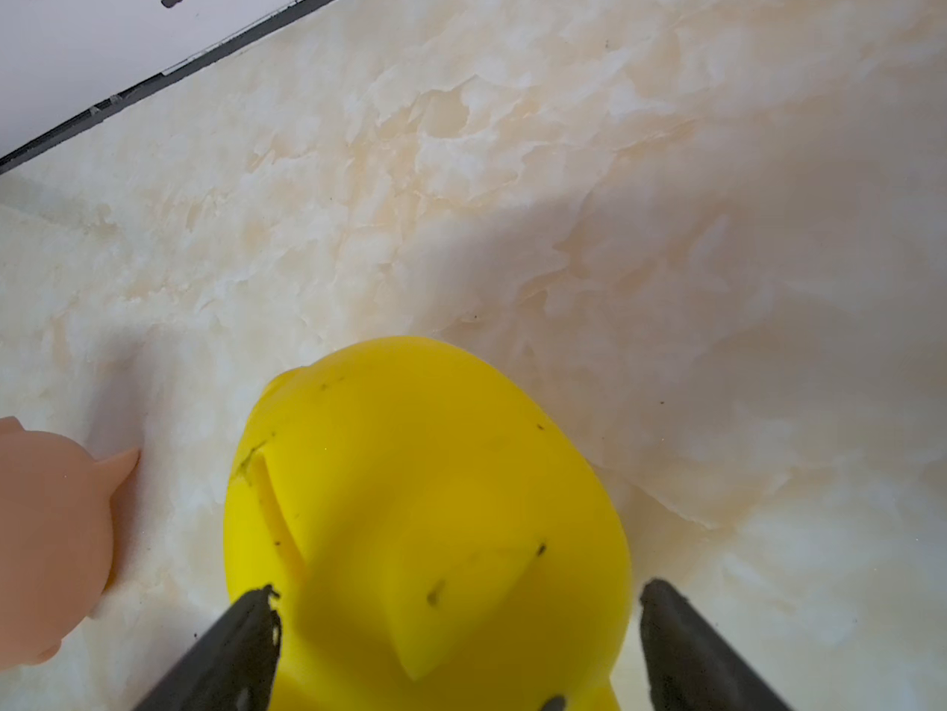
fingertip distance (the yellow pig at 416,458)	2.9 cm
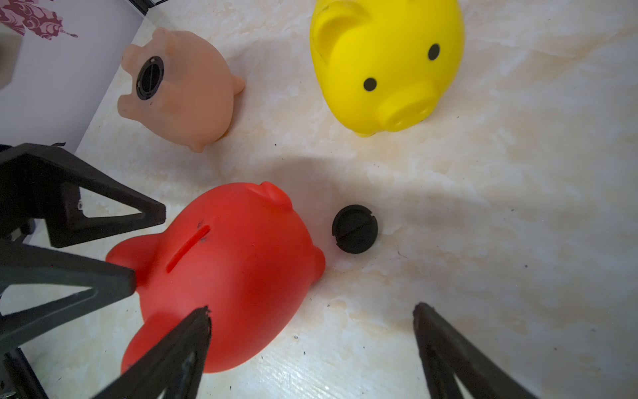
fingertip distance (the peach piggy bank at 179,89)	22.9 cm
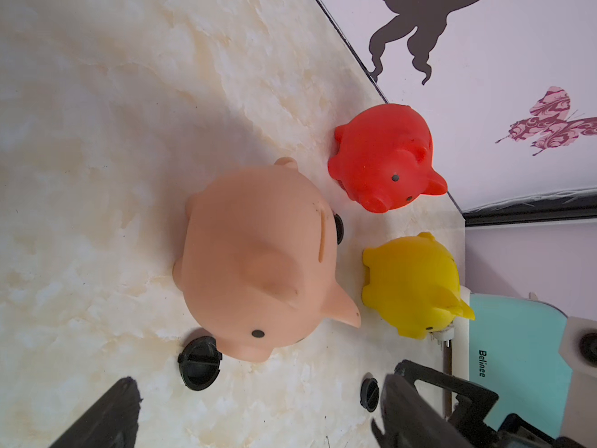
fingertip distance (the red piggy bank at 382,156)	28.2 cm
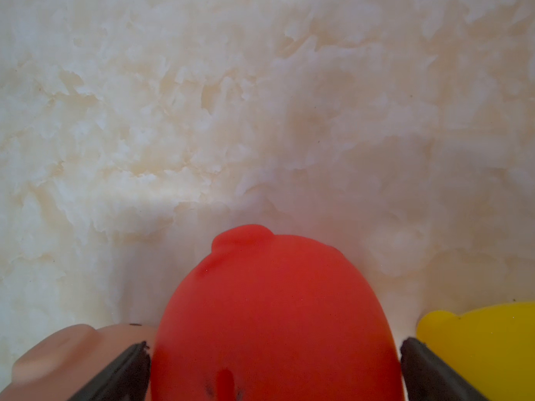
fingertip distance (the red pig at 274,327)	2.2 cm
